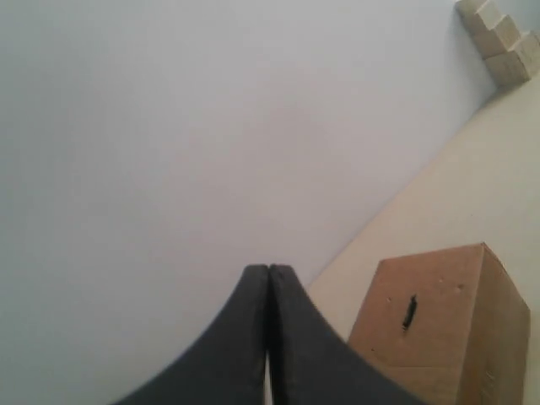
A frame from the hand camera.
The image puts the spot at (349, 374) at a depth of 6.7 centimetres.
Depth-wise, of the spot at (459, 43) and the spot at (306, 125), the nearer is the spot at (306, 125).
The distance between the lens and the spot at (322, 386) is 6.3 centimetres.
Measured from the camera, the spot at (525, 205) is 60.4 centimetres away.
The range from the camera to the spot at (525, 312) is 44.6 centimetres.
